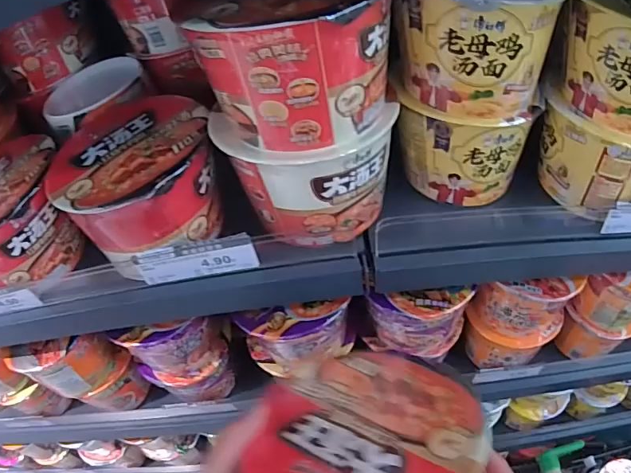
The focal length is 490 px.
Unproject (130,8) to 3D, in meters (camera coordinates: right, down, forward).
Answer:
(-0.182, -0.246, 0.447)

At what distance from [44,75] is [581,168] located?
56.2 centimetres

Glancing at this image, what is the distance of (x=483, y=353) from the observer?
0.607m

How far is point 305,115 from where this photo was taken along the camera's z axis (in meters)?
0.309

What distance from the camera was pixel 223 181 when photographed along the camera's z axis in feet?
1.424

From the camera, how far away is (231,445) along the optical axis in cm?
27.2

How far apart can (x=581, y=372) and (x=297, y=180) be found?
0.558 metres

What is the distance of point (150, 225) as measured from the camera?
14.58 inches

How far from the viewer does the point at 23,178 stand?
0.378 metres

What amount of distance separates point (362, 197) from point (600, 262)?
0.281 meters

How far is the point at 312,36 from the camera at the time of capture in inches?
10.34

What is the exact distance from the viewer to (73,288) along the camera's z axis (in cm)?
41.9

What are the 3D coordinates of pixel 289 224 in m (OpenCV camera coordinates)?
(-0.021, -0.010, 0.399)

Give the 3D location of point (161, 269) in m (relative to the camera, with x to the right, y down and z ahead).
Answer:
(-0.129, 0.025, 0.401)

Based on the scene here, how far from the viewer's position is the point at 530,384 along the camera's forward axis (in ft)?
2.109

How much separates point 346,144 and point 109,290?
257 mm
